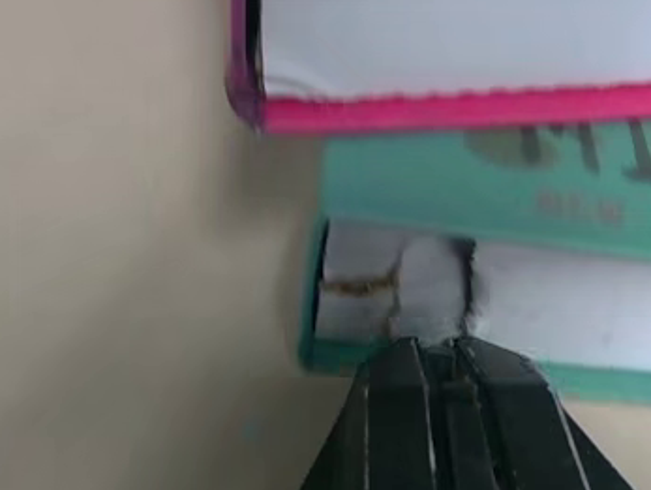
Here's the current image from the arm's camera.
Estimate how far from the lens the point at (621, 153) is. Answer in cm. 8.9 cm
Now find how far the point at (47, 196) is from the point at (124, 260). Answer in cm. 1.7 cm
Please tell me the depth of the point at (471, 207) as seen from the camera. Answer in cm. 8.5 cm
